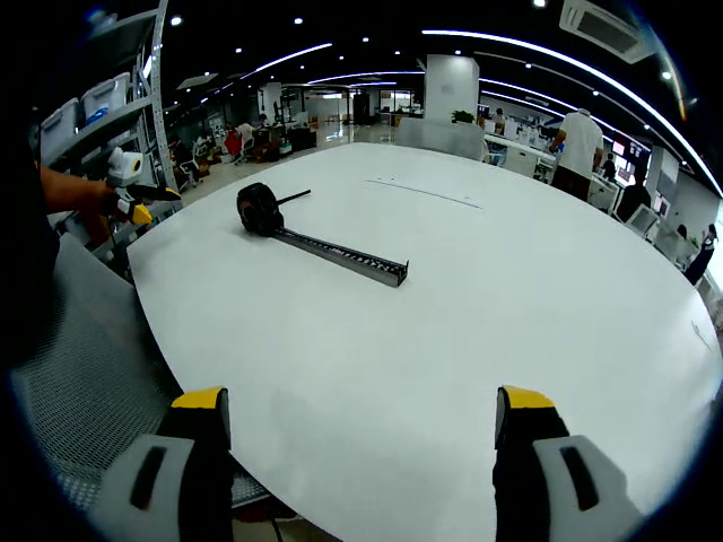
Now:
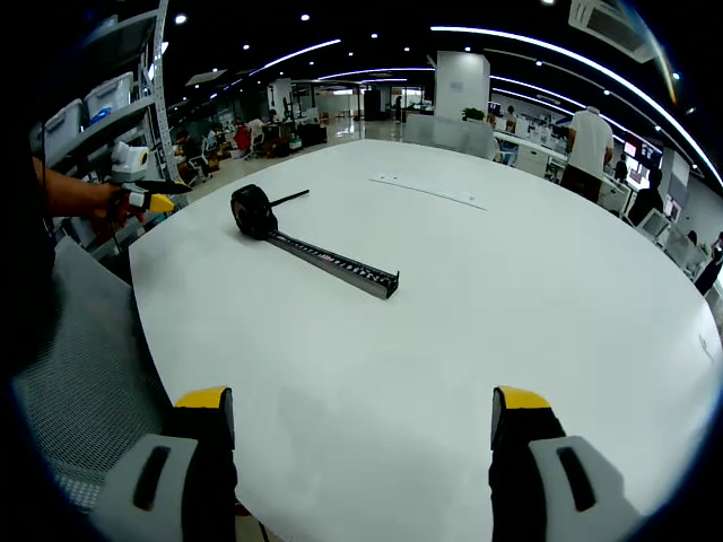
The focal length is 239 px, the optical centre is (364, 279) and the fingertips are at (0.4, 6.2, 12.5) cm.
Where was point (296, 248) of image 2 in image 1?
[305, 244]
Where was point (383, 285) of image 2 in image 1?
[394, 274]
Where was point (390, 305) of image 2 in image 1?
[400, 293]
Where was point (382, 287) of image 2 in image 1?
[393, 276]
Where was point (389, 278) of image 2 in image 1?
[398, 267]
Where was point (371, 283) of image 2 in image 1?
[381, 273]
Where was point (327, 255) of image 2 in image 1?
[336, 249]
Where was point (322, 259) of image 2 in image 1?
[332, 252]
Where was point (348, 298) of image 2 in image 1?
[357, 289]
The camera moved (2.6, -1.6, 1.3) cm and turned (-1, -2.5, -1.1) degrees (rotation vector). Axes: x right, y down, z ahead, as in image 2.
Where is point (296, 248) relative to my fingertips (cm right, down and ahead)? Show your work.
Same point in image 1: (305, 244)
Lens distortion: small
With the camera's turn undone = (305, 244) rotated by (1, 2.5, 1.1) degrees = (317, 239)
Disparity in x = 317 - 296 = 21 px
Pixels from centre = 317 - 364 = -47 px
Depth = (focal length × move right - pixels from centre × move ahead) / disparity = (239 × 2.6 - (-47) × 1.3) / 21 = (621.4 - (-61.1)) / 21 = 682.5 / 21 = 32.5 cm
Right of the camera ≈ -9.5 cm
Down from the camera ≈ -4.2 cm
From the fingertips = (right, down, depth) - fingertips = (-9.5, -4.2, 32.5) - (0.4, 6.2, 12.5) = (-9.9, -10.4, 20.0) cm
Between the fingers? no
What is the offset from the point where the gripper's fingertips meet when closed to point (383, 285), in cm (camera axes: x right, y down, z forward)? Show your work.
Same point in image 1: (394, 274)
Lens distortion: small
With the camera's turn undone = (394, 274) rotated by (1, 2.5, 1.1) degrees = (405, 270)
Disparity in x = 405 - 383 = 22 px
Pixels from centre = 405 - 364 = 41 px
Depth = (focal length × move right - pixels from centre × move ahead) / disparity = (239 × 2.6 - 41 × 1.3) / 22 = (621.4 - 53.3) / 22 = 568.1 / 22 = 25.8 cm
Right of the camera = (x - centre x) × depth / focal length = (383 - 364) × 25.8 / 239 = 2.1 cm
Down from the camera = (y - centre y) × depth / focal length = (285 - 279) × 25.8 / 239 = 0.6 cm
From the fingertips = (right, down, depth) - fingertips = (2.1, 0.6, 25.8) - (0.4, 6.2, 12.5) = (1.7, -5.6, 13.3) cm
Between the fingers? no
